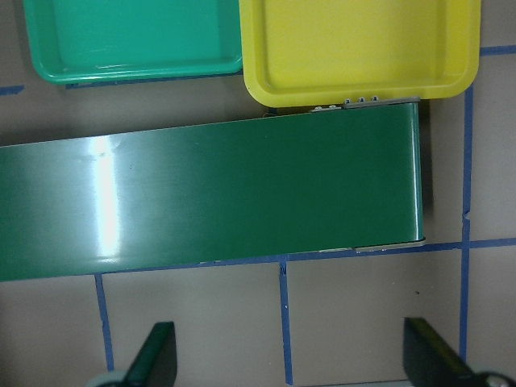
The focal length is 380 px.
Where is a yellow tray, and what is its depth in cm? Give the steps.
Pixel: (321, 52)
Edge pixels: (243, 53), (478, 53)
Apparent size = 478 - 243 = 235 px
Physical size ≈ 26.5 cm
Distance from the camera = focal length * physical size / apparent size = 380 * 26.5 / 235 = 42.9 cm
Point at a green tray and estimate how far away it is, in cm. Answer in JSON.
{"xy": [83, 40], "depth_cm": 44.6}
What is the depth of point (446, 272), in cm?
49.7
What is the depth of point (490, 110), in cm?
45.8
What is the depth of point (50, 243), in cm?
41.9
